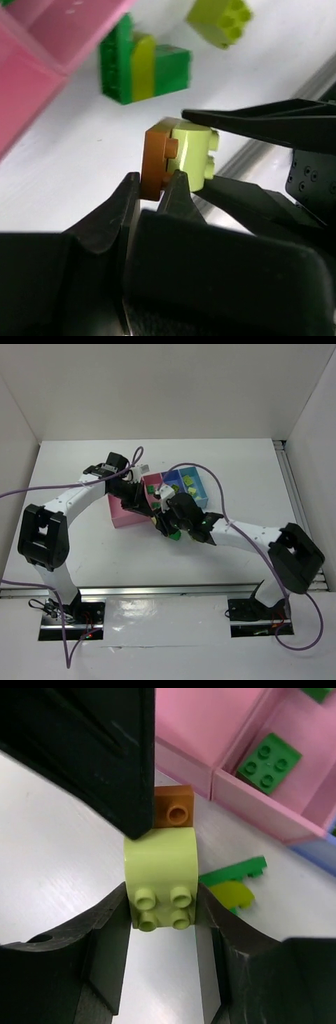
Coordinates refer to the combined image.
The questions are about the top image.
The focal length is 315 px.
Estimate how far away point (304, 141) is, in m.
0.143
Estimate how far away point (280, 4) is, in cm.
34.6
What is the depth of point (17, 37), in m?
0.132
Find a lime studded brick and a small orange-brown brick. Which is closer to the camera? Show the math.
Lime studded brick: at (220, 16), depth: about 24.8 cm
Small orange-brown brick: at (154, 161), depth: about 14.0 cm
Comparison: 14.0 < 24.8
Closer: small orange-brown brick
